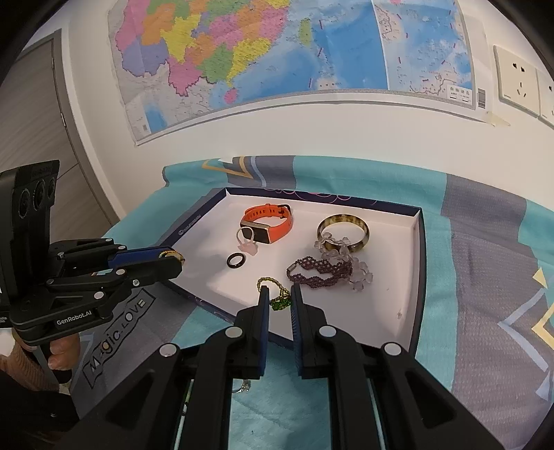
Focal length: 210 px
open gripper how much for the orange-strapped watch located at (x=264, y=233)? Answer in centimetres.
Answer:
Something like 6.4 centimeters.
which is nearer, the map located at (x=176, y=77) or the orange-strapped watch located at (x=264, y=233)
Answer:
The closer one is the orange-strapped watch.
